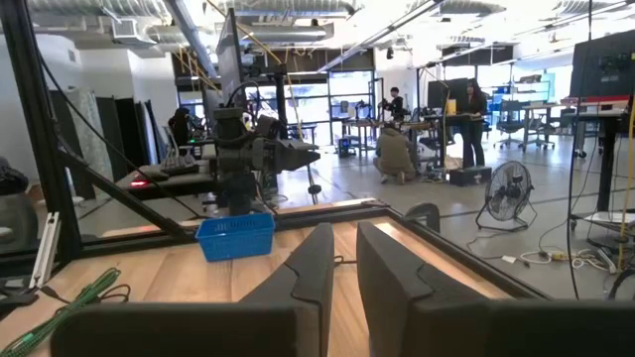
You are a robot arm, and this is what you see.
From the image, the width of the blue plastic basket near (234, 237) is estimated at 5.5 in.
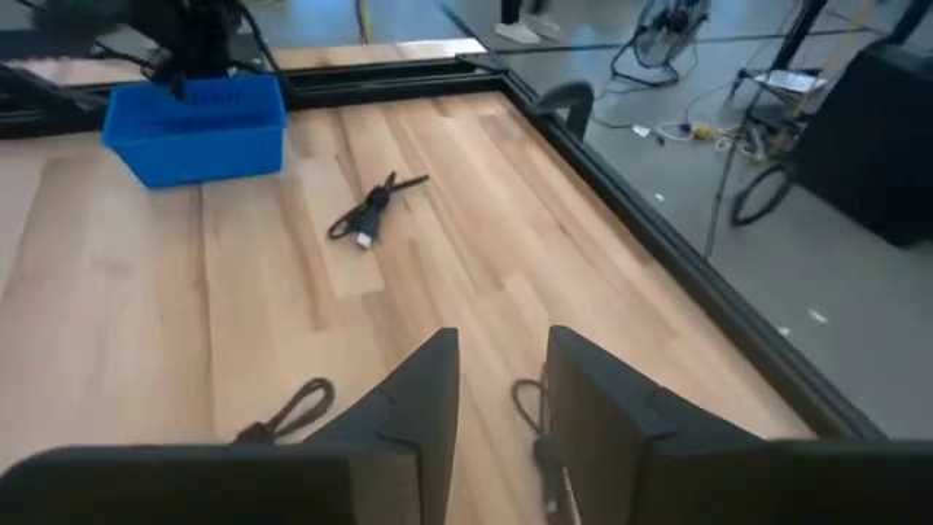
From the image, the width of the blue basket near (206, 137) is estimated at 6.0 in.
